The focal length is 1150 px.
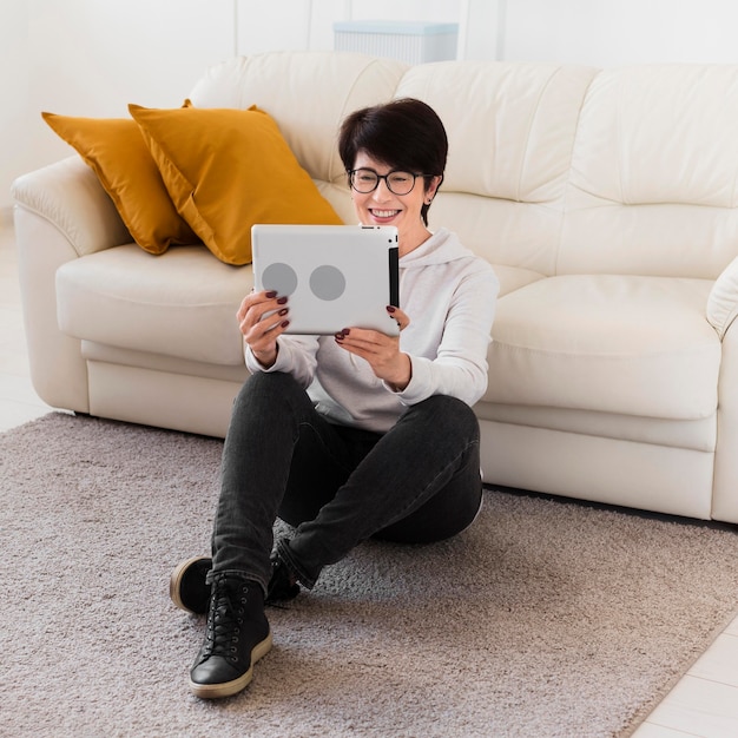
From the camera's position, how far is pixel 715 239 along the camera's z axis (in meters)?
2.67

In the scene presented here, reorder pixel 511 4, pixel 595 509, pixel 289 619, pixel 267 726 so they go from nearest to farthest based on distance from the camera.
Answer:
pixel 267 726 < pixel 289 619 < pixel 595 509 < pixel 511 4

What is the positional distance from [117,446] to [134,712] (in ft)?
3.75

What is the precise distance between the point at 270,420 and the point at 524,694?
567 millimetres

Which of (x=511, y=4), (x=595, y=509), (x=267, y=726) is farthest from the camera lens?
(x=511, y=4)

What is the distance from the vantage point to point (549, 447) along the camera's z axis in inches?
92.7

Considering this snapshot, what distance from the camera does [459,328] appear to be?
6.43 feet

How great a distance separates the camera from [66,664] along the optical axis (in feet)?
5.79

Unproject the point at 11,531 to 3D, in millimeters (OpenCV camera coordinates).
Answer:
(-696, 315, 2244)

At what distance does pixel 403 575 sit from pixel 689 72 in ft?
4.80

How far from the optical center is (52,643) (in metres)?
1.83

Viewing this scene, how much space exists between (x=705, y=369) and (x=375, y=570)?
0.72 metres

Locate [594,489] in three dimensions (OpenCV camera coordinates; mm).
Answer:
(458, 245, 2340)

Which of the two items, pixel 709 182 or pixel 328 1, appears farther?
pixel 328 1

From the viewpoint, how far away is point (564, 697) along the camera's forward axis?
5.51 feet

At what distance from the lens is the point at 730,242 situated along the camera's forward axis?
266 centimetres

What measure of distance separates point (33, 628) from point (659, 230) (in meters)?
1.68

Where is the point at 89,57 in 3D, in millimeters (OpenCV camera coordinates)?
(-1292, -1439, 5324)

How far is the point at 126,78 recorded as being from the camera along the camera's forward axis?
5.24m

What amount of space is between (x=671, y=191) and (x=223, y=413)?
118 centimetres

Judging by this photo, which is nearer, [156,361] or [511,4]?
[156,361]

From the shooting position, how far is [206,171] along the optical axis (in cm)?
274

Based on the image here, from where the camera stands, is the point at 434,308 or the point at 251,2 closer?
the point at 434,308
